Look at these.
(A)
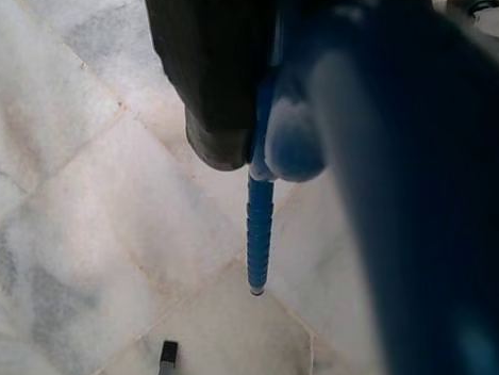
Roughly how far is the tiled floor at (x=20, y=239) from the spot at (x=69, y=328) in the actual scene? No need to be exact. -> 155 mm
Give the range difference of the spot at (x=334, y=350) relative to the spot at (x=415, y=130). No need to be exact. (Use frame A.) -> 560 mm
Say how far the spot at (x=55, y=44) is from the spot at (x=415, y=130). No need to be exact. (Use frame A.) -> 641 mm
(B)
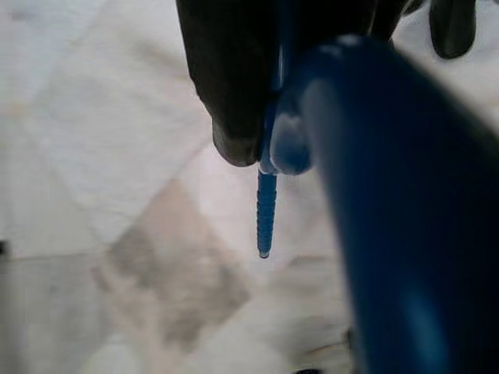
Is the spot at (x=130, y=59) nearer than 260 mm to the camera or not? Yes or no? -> no
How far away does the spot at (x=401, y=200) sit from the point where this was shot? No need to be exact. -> 67 mm
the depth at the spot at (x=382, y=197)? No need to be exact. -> 69 mm
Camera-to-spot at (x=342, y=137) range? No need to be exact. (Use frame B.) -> 74 mm
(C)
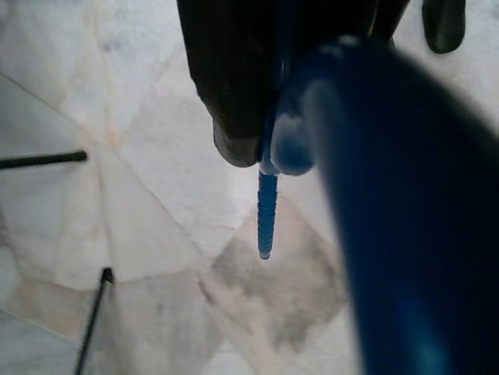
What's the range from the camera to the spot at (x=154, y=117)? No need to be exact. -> 656 mm
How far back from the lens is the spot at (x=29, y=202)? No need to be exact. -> 740 mm
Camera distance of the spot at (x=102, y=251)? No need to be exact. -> 737 mm
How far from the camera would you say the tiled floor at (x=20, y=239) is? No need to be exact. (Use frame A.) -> 620 mm
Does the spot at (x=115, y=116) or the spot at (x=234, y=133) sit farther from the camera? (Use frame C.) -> the spot at (x=115, y=116)
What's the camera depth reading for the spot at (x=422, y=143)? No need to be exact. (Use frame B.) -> 70 mm
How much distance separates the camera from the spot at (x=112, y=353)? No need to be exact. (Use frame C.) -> 802 mm
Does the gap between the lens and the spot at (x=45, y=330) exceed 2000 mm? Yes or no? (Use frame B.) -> no
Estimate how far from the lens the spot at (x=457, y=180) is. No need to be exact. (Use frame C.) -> 68 mm
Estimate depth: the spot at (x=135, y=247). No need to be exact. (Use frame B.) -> 693 mm
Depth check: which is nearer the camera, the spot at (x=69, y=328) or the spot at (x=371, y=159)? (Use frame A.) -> the spot at (x=371, y=159)
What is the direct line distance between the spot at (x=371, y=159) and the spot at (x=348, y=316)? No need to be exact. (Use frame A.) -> 602 mm
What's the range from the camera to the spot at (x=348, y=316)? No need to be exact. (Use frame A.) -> 634 mm
